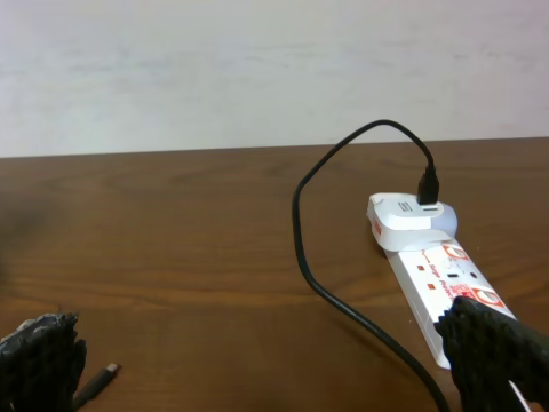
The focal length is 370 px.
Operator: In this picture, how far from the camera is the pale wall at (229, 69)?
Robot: 542 mm
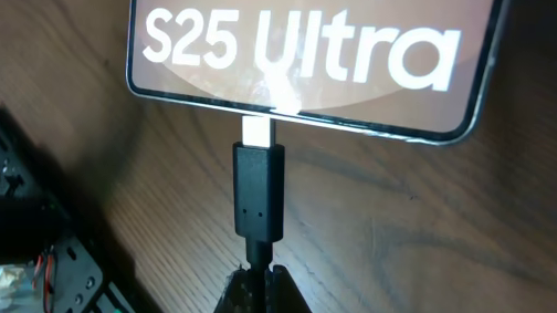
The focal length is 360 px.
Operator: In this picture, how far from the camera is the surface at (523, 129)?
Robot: 229 mm
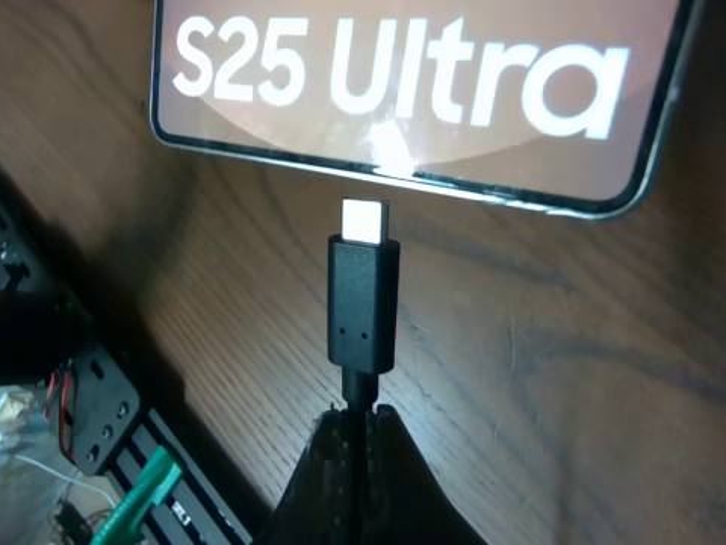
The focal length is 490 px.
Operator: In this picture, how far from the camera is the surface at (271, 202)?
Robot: 306 mm
